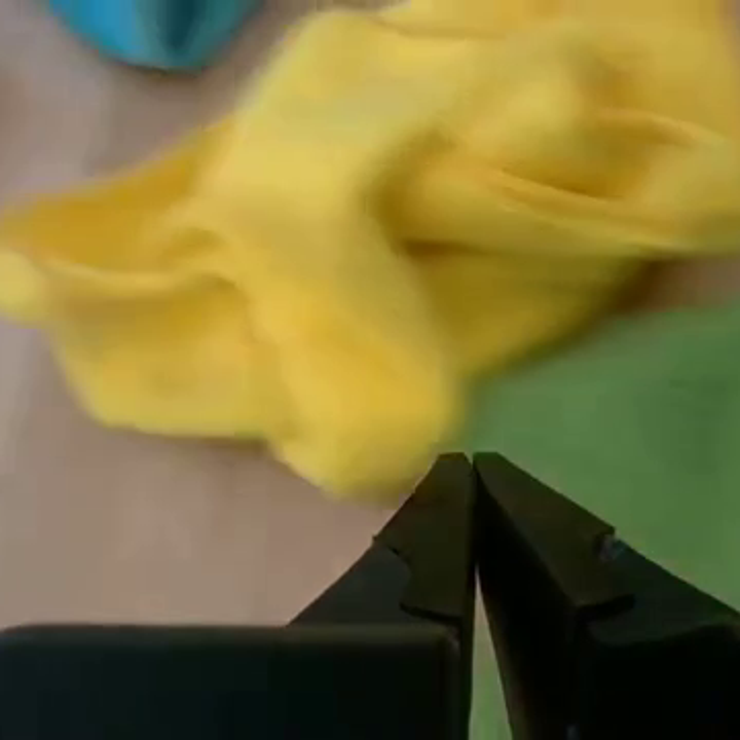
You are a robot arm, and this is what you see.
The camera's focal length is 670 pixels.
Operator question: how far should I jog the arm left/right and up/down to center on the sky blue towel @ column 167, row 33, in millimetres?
Left by 96 millimetres / up by 90 millimetres.
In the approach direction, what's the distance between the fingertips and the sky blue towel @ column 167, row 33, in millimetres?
168 millimetres.
